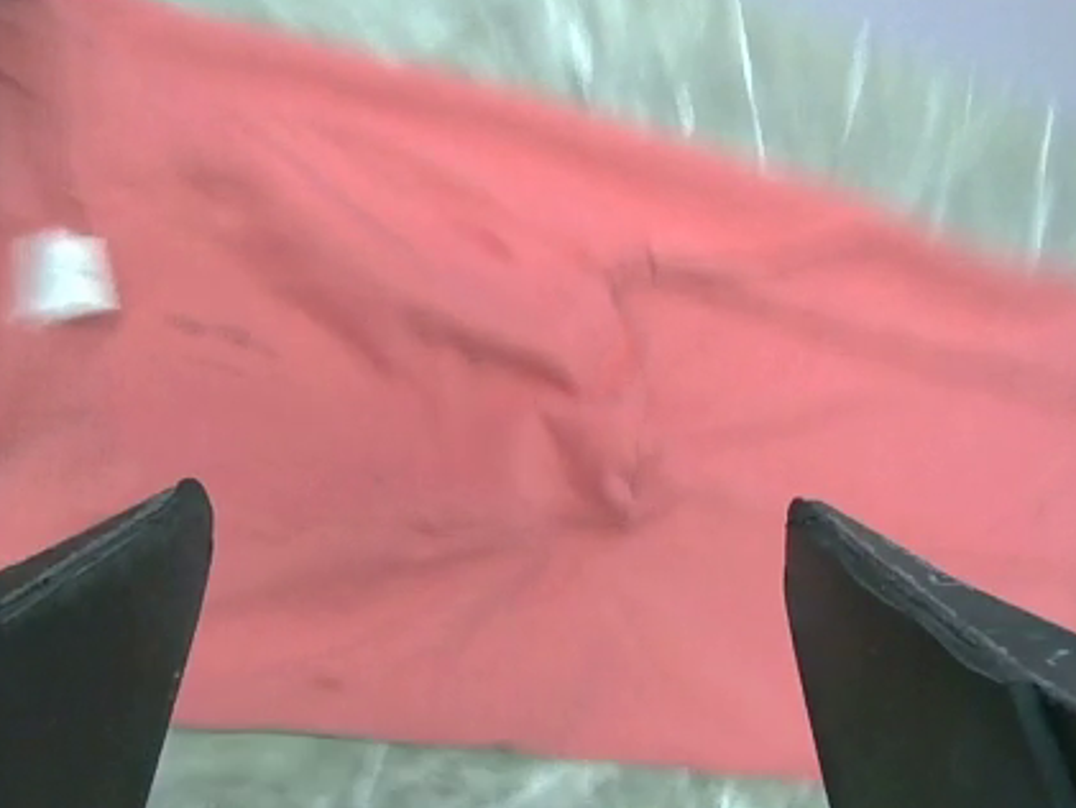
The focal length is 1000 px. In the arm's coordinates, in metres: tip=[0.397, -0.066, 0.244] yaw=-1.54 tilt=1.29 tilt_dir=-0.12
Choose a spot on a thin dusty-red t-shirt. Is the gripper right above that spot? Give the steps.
Thin dusty-red t-shirt: at (499, 364)
Going straight down, the gripper lands at: (216, 662)
Error right in the picture ≈ 0.093 m
Error up in the picture ≈ 0.120 m
Picture right, in the arm's axes = (cos(yaw), sin(yaw)) = (cos(-1.54), sin(-1.54)) = (0.031, -1.000)
Picture up, in the arm's axes = (-sin(yaw), cos(yaw)) = (1.000, 0.031)
Move = error right · picture right + error up · picture up = 0.093 · (0.031, -1.000) + 0.120 · (1.000, 0.031) = (0.123, -0.089) m
Target = tip + move = (0.397, -0.066) + (0.123, -0.089) = (0.520, -0.155) m
Distance to move = √(0.123² + (-0.089)²) = 0.152 m
Lined up (within 0.02 m)? 0.152 ≥ 0.02, so no
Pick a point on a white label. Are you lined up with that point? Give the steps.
White label: at (62, 269)
Going straight down, the gripper lands at: (216, 662)
Error right in the picture ≈ -0.070 m
Error up in the picture ≈ 0.129 m
Picture right, in the arm's axes = (cos(yaw), sin(yaw)) = (cos(-1.54), sin(-1.54)) = (0.031, -1.000)
Picture up, in the arm's axes = (-sin(yaw), cos(yaw)) = (1.000, 0.031)
Move = error right · picture right + error up · picture up = -0.070 · (0.031, -1.000) + 0.129 · (1.000, 0.031) = (0.127, 0.074) m
Target = tip + move = (0.397, -0.066) + (0.127, 0.074) = (0.524, 0.008) m
Distance to move = √(0.127² + 0.074²) = 0.147 m
Lined up (within 0.02 m)? 0.147 ≥ 0.02, so no
